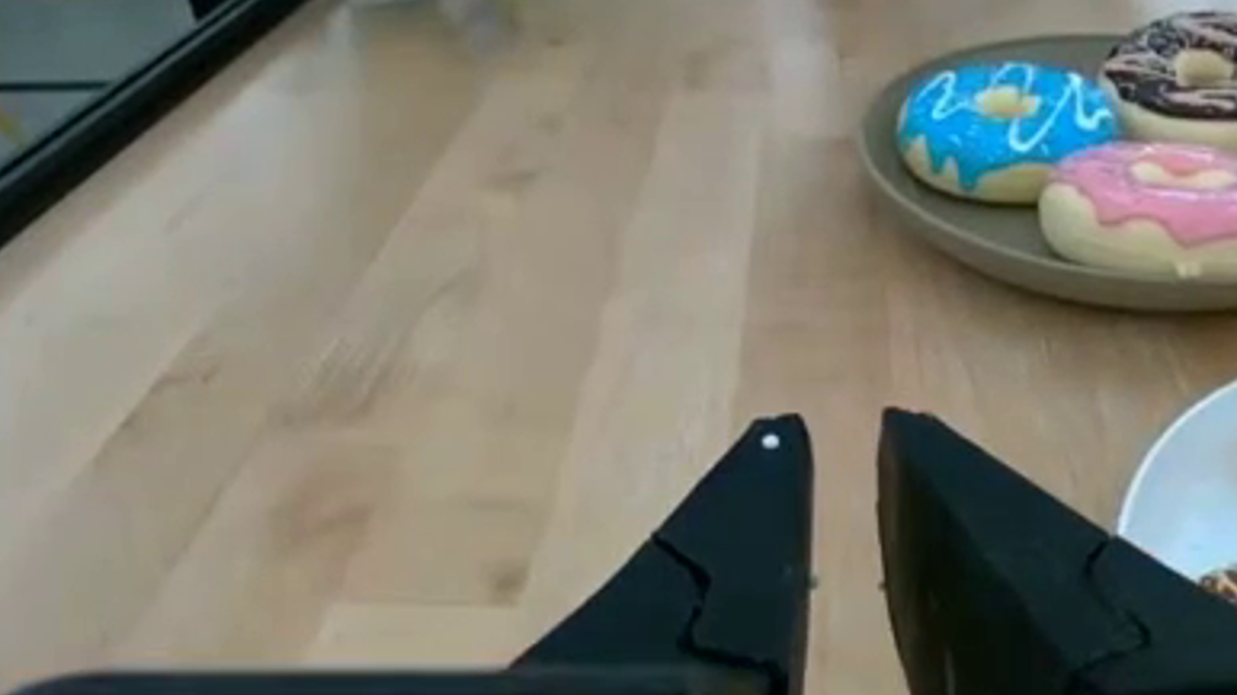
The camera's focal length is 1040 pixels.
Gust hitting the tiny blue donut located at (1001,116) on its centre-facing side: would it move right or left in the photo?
right
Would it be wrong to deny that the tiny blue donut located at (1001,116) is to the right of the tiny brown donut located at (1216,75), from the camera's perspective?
no
